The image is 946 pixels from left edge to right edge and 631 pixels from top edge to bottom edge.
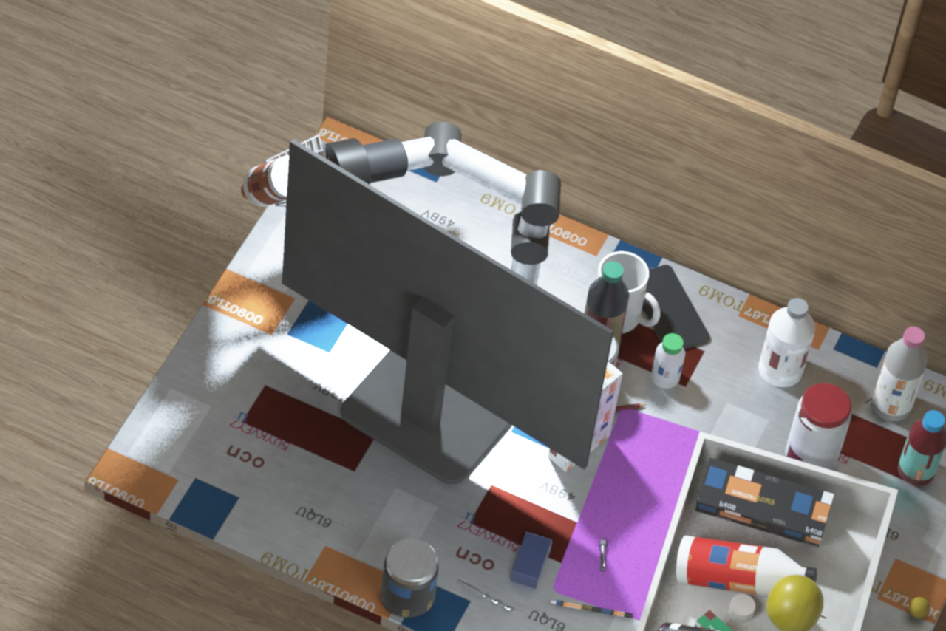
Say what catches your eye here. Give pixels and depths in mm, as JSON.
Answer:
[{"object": "bottle", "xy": [923, 449], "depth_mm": 4768}, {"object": "block", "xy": [531, 560], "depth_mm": 4678}]

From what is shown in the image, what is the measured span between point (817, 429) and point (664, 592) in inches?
12.85

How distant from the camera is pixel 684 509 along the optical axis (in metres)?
4.780

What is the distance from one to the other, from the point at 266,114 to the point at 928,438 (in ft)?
6.562

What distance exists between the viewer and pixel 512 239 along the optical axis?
4.807 meters

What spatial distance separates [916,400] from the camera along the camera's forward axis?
194.29 inches

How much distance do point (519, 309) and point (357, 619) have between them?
1.339m

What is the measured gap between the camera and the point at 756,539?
4759 millimetres

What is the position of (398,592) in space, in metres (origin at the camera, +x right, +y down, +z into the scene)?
(-0.105, 0.390, 4.584)

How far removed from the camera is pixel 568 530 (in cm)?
474.7

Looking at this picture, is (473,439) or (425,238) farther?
(473,439)

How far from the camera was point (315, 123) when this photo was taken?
20.829 feet

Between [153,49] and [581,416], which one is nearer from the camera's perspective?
[581,416]

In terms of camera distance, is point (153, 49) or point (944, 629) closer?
point (944, 629)

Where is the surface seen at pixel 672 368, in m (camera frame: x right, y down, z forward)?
(0.299, 0.079, 4.868)

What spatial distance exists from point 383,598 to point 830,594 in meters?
0.650

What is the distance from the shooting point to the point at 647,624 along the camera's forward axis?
4659 mm

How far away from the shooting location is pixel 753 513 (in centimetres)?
470.9
